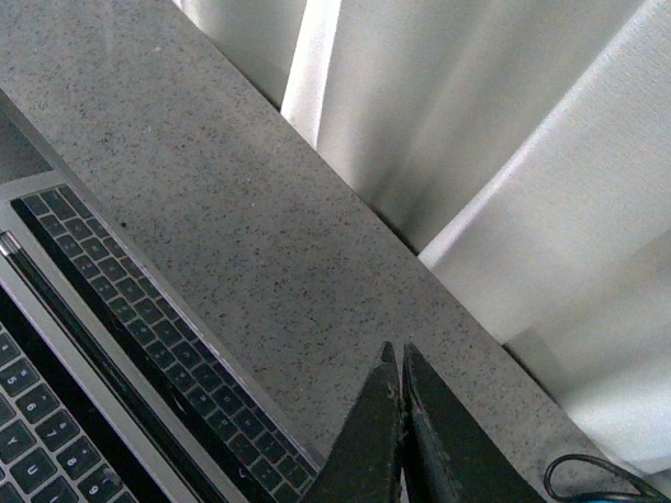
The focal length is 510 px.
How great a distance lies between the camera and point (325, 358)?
0.338m

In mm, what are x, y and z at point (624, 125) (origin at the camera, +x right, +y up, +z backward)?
(127, 55, -218)

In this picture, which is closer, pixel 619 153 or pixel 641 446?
pixel 619 153

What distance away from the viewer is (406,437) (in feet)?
0.279

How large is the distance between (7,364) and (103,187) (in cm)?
13.3

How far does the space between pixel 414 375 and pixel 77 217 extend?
31.2cm

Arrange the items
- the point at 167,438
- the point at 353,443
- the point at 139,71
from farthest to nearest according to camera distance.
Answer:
the point at 139,71 > the point at 167,438 > the point at 353,443

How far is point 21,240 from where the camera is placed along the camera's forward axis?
1.046 ft

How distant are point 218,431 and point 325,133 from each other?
0.229m

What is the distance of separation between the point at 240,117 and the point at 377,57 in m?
0.147

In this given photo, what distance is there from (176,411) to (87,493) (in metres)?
0.057

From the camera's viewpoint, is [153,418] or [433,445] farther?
[153,418]

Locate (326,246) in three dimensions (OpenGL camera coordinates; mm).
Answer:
(-6, 4, -380)

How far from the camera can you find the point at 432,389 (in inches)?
3.28

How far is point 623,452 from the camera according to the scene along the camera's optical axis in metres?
0.334

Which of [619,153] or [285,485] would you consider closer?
[619,153]

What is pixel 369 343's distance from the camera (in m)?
0.352

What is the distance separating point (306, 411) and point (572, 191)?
0.662ft

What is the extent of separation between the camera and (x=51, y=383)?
0.281 meters

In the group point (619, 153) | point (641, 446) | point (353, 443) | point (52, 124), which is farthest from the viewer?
point (52, 124)

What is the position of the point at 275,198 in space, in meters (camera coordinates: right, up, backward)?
(-0.046, 0.041, -0.389)

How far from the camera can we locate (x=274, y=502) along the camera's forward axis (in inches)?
11.06

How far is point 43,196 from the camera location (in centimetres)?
33.6
